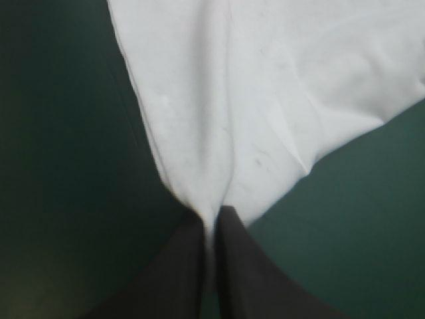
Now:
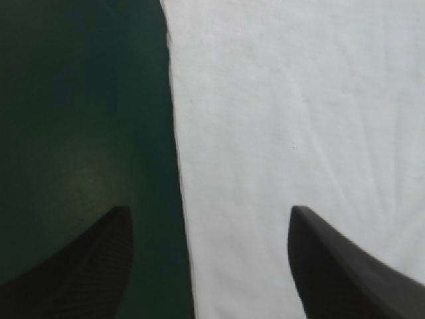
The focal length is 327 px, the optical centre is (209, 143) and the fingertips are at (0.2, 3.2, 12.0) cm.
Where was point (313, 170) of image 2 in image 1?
[245, 68]
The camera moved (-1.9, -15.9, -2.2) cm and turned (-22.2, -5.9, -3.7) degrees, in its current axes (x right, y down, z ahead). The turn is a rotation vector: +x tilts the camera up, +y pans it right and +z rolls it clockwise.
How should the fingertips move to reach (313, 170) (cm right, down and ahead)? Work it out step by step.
Same point in image 1: (245, 68)
Lens distortion: small
Corrected for the turn = (245, 68) rotated by (22.2, 5.9, 3.7) degrees = (301, -86)
Disparity in y = -86 - 170 = -256 px
Pixels from centre = -86 - 143 = -229 px
Depth = (focal length × move down - pixels from centre × move ahead) / disparity = (327 × (-15.9) - (-229) × (-2.2)) / (-256) = (-5199.3 - 503.8) / (-256) = -5703.1 / (-256) = 22.3 cm
Right of the camera = (x - centre x) × depth / focal length = (313 - 209) × 22.3 / 327 = 7.1 cm
Down from the camera = (y - centre y) × depth / focal length = (170 - 143) × 22.3 / 327 = 1.8 cm
From the fingertips = (right, down, depth) - fingertips = (7.1, 1.8, 22.3) - (0.2, 3.2, 12.0) = (6.9, -1.4, 10.3) cm
Between the fingers? no
